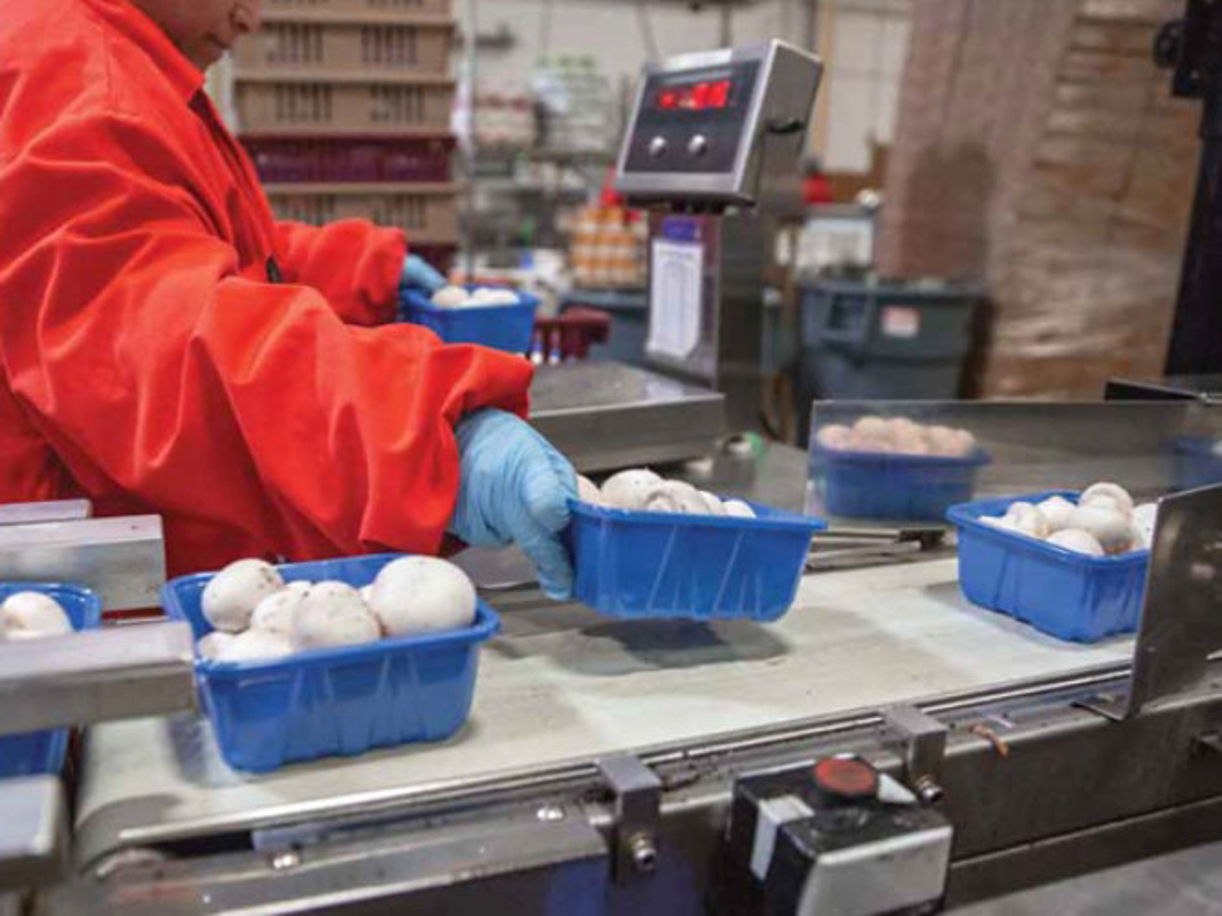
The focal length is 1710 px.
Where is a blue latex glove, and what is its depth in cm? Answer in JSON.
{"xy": [515, 493], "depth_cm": 109.4}
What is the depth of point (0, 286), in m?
1.12
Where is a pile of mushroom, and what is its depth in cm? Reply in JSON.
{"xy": [330, 609], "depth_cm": 100.7}
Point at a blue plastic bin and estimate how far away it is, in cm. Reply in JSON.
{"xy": [334, 682], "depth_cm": 100.3}
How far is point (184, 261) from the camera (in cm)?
111.8
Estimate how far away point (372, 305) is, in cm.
156.8
